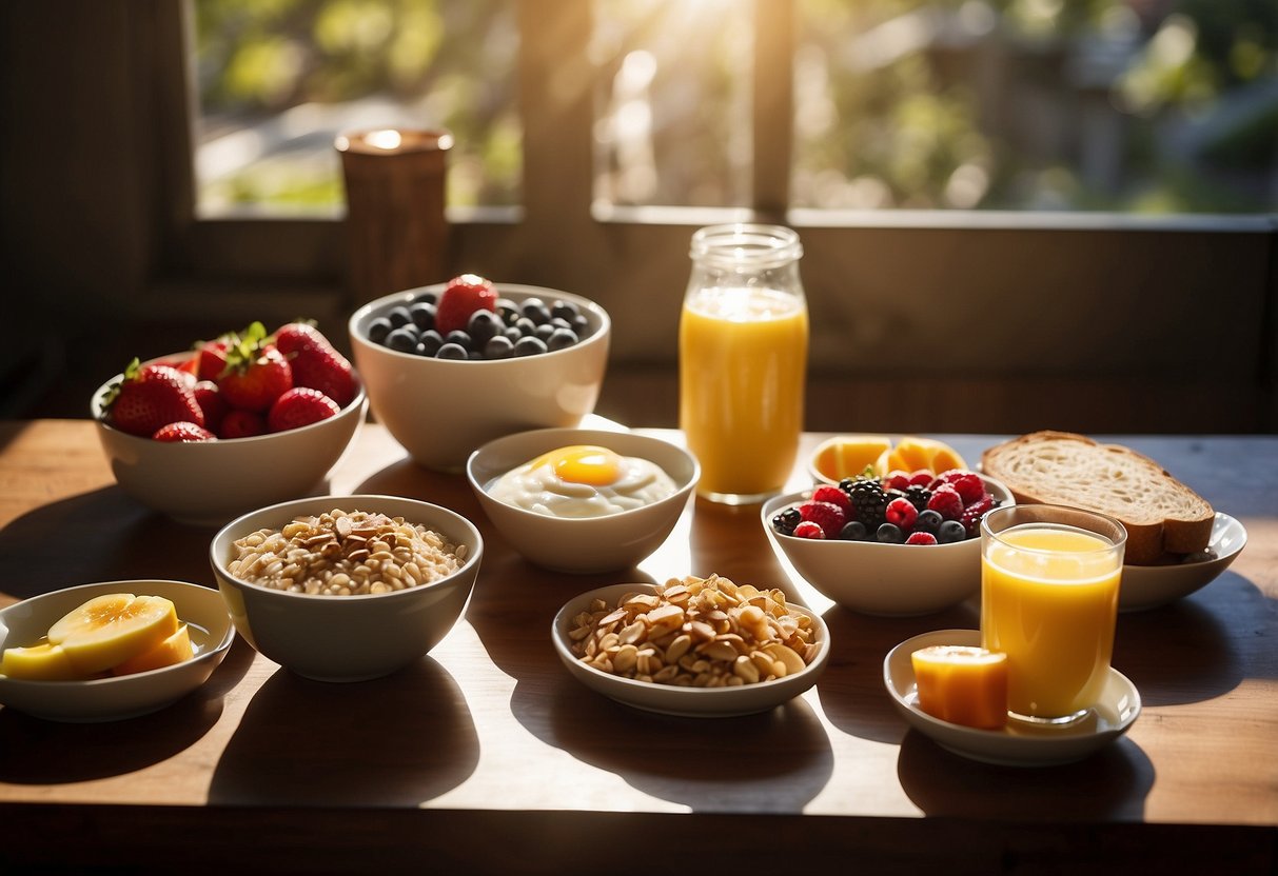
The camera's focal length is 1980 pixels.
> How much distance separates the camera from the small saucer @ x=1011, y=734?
0.91 metres
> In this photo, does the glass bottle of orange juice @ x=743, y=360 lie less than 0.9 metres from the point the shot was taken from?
no
